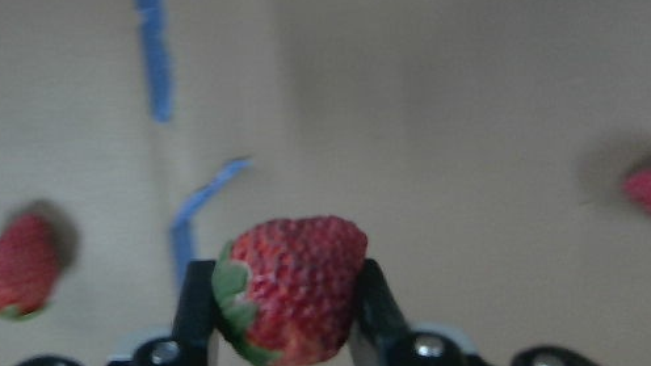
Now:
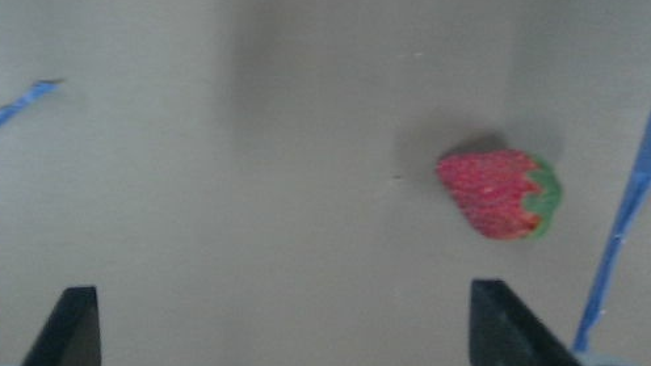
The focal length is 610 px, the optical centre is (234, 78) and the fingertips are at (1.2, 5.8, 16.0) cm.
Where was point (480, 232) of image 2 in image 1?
out of view
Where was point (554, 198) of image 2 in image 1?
out of view
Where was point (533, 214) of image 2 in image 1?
out of view
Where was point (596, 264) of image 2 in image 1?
out of view
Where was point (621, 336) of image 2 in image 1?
out of view
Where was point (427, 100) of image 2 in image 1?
[596, 123]
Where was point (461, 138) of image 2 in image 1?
[639, 154]
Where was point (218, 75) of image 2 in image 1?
[388, 131]
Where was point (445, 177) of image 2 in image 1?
[638, 194]
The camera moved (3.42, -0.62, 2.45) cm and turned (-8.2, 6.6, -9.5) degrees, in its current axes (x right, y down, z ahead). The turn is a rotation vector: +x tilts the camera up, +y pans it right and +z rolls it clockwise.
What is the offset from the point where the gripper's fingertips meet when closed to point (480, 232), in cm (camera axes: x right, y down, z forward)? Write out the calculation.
In image 1: out of view, so can't triangulate
Depth by eye ~ 20.7 cm
Right of the camera = (x - centre x) * depth / focal length = (480 - 234) * 20.7 / 610 = 8.3 cm
Down from the camera = (y - centre y) * depth / focal length = (232 - 78) * 20.7 / 610 = 5.2 cm
Offset = (right, down, depth) - fingertips = (8.3, 5.2, 20.7) - (1.2, 5.8, 16.0) = (7.1, -0.6, 4.7) cm
Would closing now pinch that exact spot? no
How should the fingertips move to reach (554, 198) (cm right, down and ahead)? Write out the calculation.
In image 1: out of view, so can't triangulate
Depth by eye ~ 19.6 cm
Right of the camera = (x - centre x) * depth / focal length = (554 - 234) * 19.6 / 610 = 10.3 cm
Down from the camera = (y - centre y) * depth / focal length = (198 - 78) * 19.6 / 610 = 3.9 cm
Offset = (right, down, depth) - fingertips = (10.3, 3.9, 19.6) - (1.2, 5.8, 16.0) = (9.1, -1.9, 3.6) cm
Would closing now pinch that exact spot? no
